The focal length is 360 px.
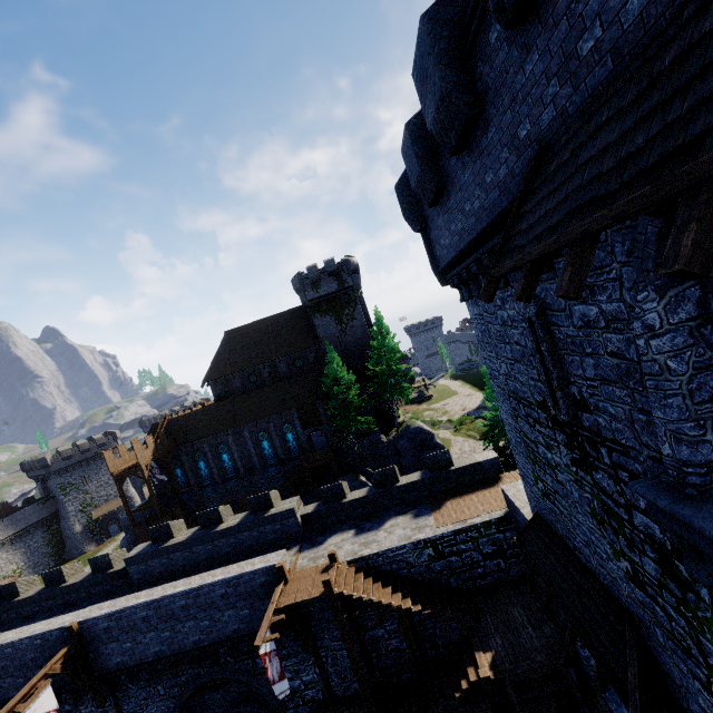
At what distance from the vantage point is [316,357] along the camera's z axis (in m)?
43.0

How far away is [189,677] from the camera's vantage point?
16.4 meters

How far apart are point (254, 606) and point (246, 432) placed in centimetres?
2653

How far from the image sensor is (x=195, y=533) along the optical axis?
19734mm

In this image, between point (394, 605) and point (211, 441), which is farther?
point (211, 441)

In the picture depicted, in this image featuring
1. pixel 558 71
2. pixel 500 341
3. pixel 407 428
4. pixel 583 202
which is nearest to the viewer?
pixel 583 202

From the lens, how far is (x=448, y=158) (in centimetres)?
809

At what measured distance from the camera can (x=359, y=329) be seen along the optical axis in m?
42.7

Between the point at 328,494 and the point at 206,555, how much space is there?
24.1 ft

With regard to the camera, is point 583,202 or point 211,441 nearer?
point 583,202

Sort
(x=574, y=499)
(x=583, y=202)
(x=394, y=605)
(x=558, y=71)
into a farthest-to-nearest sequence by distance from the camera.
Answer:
(x=394, y=605)
(x=574, y=499)
(x=558, y=71)
(x=583, y=202)

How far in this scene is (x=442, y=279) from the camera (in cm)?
1236

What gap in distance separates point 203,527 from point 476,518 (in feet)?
47.9

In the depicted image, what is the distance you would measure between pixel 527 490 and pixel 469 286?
23.3 feet

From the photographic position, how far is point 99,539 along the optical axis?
2357 inches

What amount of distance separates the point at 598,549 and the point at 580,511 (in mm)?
803

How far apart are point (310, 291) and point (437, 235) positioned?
3211 centimetres

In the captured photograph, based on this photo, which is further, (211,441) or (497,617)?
(211,441)

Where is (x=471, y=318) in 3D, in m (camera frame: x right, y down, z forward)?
(3.84, -1.28, 11.86)

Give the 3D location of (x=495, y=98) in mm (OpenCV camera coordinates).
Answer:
(2087, -3880, 5363)

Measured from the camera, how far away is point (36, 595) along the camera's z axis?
66.6 feet

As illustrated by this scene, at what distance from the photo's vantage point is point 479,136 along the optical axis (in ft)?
20.5

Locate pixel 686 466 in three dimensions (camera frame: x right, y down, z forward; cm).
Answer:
(393, 130, 424)
